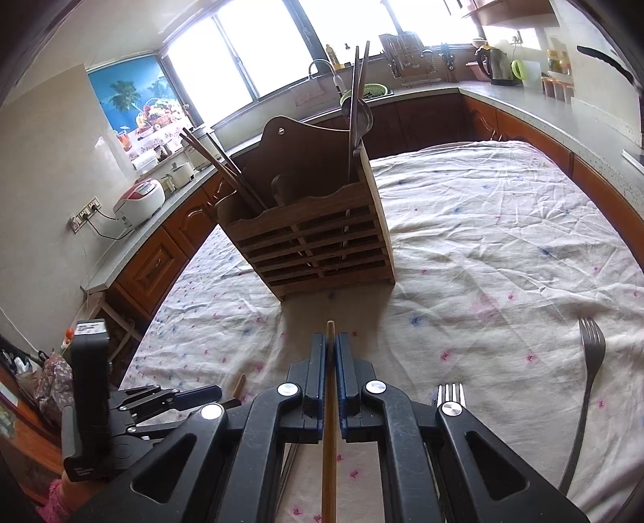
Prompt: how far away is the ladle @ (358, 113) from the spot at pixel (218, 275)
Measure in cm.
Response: 34.1

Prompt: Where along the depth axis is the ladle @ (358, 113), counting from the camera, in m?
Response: 0.170

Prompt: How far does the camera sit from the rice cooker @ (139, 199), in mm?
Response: 964

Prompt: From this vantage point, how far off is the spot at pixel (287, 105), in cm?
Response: 157.6

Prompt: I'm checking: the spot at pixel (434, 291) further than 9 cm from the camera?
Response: Yes

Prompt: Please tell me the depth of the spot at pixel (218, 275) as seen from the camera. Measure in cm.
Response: 40.1

